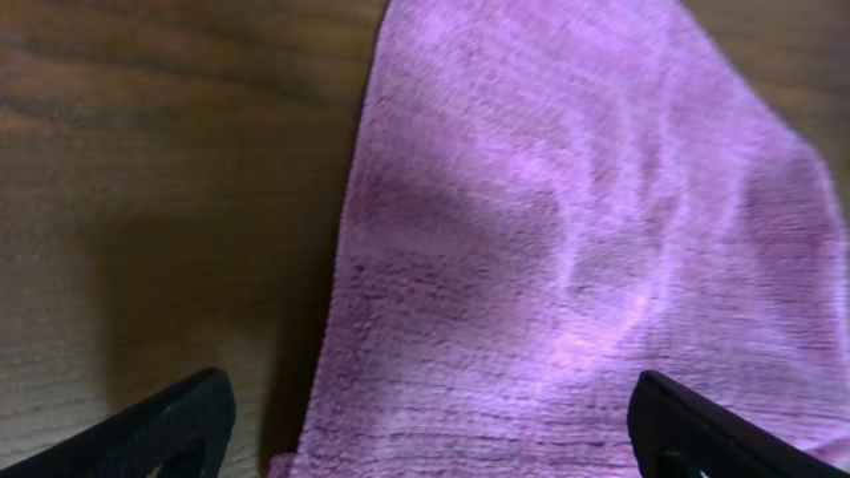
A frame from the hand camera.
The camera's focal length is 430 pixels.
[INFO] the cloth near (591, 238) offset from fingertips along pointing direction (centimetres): 10.9
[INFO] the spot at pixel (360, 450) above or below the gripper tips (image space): below
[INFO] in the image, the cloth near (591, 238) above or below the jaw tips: above
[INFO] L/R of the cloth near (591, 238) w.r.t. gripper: right
